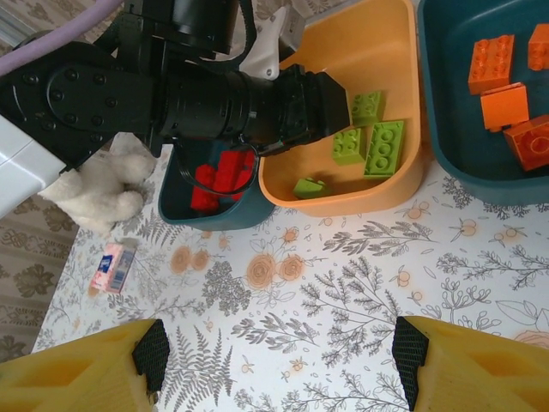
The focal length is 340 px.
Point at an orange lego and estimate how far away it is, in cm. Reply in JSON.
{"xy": [492, 55], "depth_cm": 30.5}
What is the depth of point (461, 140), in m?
0.31
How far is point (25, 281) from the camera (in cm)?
67.4
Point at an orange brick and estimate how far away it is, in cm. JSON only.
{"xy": [503, 103], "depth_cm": 27.8}
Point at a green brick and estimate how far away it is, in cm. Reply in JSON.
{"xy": [388, 135], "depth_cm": 34.7}
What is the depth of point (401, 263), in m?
0.30
